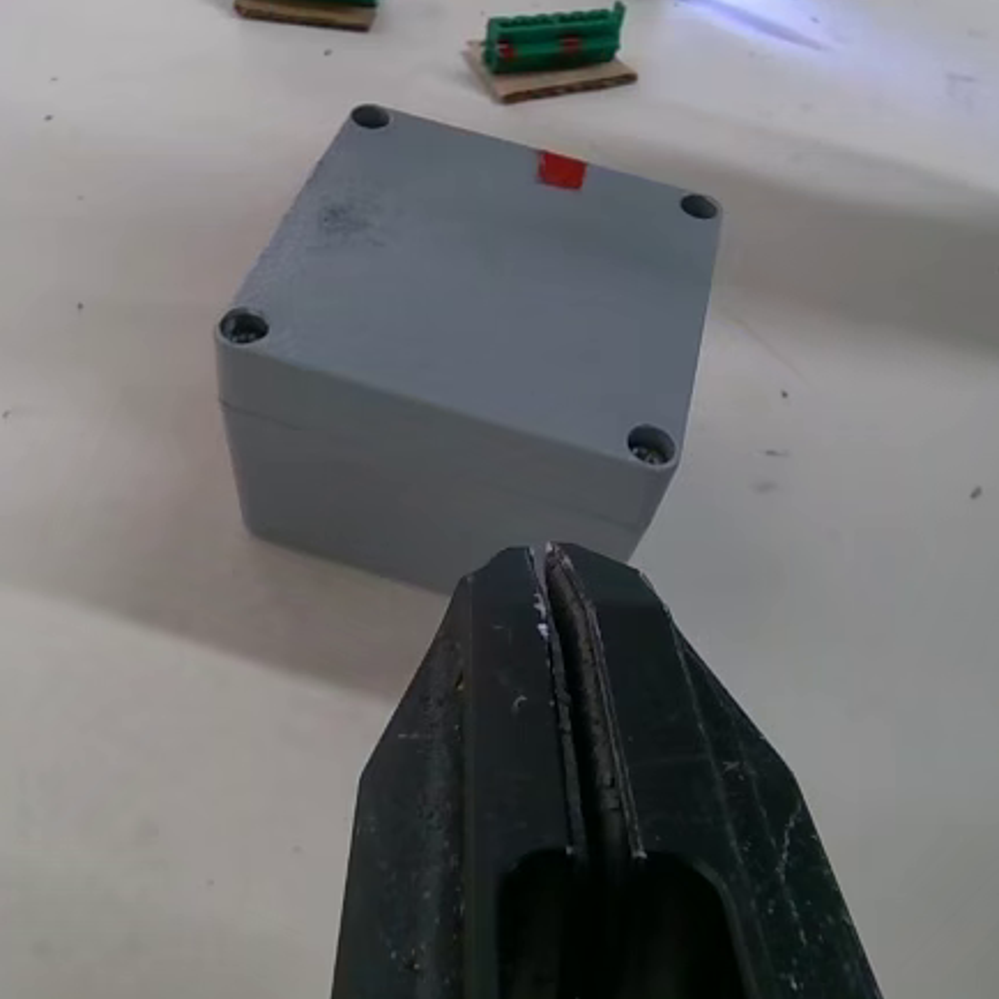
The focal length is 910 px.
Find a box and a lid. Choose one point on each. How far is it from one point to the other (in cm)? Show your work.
Box: at (433, 493), depth ≈ 15.6 cm
Lid: at (477, 286), depth ≈ 15.7 cm
Difference across the image ≈ 3.7 cm
Depth difference = 15.7 - 15.6 = 0.1 cm
Straight-line distance = sqrt(difference across the image^2 + depth difference^2) = sqrt(3.7^2 + 0.1^2) = 3.7 cm
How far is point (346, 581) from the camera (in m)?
0.186
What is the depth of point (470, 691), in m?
0.069
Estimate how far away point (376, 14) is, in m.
0.295
